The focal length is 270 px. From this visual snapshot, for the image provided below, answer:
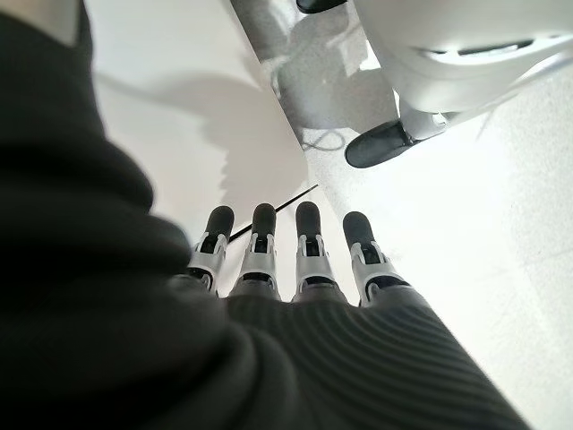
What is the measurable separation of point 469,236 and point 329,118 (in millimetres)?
336

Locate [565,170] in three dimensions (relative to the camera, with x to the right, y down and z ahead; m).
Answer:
(0.478, -0.074, 0.412)

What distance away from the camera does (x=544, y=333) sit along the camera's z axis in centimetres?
47.4

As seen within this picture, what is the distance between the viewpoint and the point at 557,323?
0.463m

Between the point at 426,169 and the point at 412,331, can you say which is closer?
the point at 412,331

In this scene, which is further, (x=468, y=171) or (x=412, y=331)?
(x=468, y=171)

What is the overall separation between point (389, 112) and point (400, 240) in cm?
24.3

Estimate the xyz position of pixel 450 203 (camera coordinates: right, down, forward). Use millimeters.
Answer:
(337, -24, 482)

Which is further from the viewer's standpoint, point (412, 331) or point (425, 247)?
point (425, 247)

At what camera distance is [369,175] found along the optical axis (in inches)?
20.47

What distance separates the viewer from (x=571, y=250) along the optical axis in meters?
0.431

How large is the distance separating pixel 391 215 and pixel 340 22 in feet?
1.203

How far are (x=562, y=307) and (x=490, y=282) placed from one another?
12.2 cm

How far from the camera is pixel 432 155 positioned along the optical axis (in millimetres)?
476

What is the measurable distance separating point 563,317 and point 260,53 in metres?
0.746

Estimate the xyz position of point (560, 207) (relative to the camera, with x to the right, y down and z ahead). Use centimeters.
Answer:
(48.4, -1.6, 42.5)

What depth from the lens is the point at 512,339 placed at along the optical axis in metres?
0.495

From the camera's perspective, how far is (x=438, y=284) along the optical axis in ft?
1.704

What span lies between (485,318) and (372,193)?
0.317 metres

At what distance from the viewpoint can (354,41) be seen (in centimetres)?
48.4

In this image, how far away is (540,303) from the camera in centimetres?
46.6
